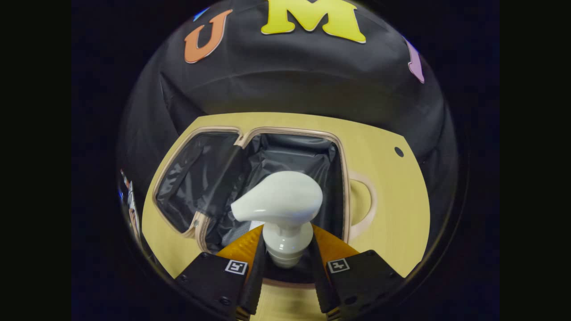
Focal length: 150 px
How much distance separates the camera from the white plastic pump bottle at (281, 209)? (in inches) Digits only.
3.1

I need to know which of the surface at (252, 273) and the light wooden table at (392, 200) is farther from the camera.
light wooden table at (392, 200)

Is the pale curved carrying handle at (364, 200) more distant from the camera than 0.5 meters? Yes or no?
No.

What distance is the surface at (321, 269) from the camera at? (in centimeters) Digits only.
7.1

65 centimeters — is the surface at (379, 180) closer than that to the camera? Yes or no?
Yes.

